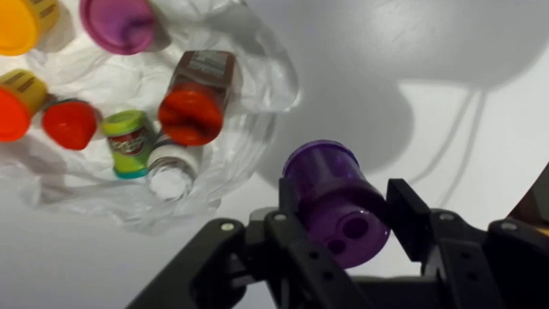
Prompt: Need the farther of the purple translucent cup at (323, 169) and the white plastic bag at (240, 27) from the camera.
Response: As for the purple translucent cup at (323, 169) and the white plastic bag at (240, 27), the farther away is the white plastic bag.

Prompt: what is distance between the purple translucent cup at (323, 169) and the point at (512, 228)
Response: The estimated distance from the point at (512, 228) to the purple translucent cup at (323, 169) is 7.7 cm.

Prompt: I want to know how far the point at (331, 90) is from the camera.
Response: The z-distance from the camera to the point at (331, 90) is 34.9 cm.

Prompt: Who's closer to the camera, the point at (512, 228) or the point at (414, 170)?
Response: Of the point at (414, 170) and the point at (512, 228), the one nearer the lens is the point at (512, 228).

